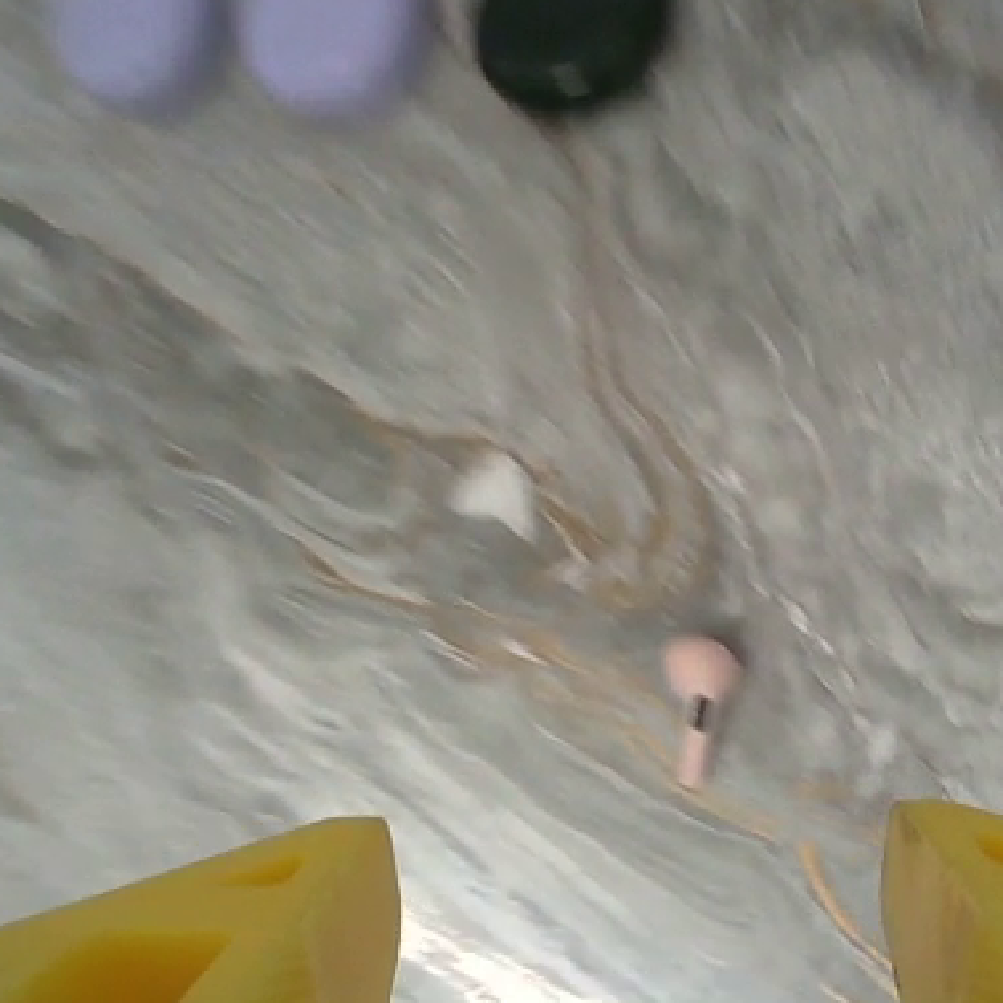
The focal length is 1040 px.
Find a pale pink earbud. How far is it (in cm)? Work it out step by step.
Location: (704, 669)
Edge pixels: (703, 638), (703, 781)
Apparent size = 781 - 638 = 143 px
True size ≈ 3.1 cm
Depth = focal length * true size / apparent size = 1040 * 3.1 / 143 = 22.5 cm
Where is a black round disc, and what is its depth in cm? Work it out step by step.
Location: (574, 19)
Edge pixels: (478, 17), (669, 17)
Apparent size = 669 - 478 = 191 px
True size ≈ 4.5 cm
Depth = focal length * true size / apparent size = 1040 * 4.5 / 191 = 24.5 cm
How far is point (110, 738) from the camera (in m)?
0.277
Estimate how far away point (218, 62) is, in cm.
28.9
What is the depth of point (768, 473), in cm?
23.2
